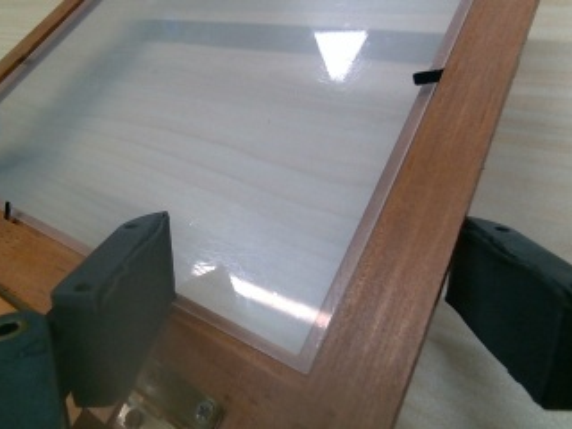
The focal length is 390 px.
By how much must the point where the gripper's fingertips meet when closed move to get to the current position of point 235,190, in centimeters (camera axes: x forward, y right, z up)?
(6.3, -3.0, 1.7)

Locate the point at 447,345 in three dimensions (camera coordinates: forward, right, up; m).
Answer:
(0.121, 0.050, -0.041)

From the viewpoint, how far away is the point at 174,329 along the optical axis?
0.290ft

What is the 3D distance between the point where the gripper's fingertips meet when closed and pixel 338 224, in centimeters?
4.1

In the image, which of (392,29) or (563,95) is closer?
(563,95)

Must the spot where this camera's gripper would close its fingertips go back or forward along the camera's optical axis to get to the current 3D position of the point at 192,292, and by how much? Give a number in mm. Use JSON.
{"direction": "forward", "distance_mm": 43}

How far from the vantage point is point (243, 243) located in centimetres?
16.0

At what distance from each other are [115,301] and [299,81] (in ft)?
0.525

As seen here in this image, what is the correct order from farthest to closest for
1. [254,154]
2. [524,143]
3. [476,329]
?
[254,154] → [524,143] → [476,329]

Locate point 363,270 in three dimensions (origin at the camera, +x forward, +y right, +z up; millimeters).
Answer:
(88, 17, -13)

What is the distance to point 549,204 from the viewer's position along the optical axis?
0.133 meters

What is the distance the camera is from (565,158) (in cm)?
14.0

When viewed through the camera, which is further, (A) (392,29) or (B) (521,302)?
(A) (392,29)

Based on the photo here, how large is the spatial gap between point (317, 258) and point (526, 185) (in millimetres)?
79

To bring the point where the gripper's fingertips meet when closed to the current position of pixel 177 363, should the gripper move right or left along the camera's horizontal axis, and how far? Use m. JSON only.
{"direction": "left", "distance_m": 0.030}

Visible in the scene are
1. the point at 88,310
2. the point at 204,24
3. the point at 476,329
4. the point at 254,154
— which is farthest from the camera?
the point at 204,24

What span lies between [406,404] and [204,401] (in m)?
0.068

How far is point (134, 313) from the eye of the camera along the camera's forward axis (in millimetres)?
77

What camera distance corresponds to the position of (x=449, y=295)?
96 mm

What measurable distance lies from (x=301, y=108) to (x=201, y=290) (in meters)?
0.098

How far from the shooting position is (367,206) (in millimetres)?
149

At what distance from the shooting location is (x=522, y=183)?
5.51 inches

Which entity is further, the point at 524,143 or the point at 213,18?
the point at 213,18

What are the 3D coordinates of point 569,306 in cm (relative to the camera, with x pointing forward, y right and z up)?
(6.3, 4.5, -1.5)

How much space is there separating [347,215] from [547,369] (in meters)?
0.091

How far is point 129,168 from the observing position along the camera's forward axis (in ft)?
0.671

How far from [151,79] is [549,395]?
0.806 ft
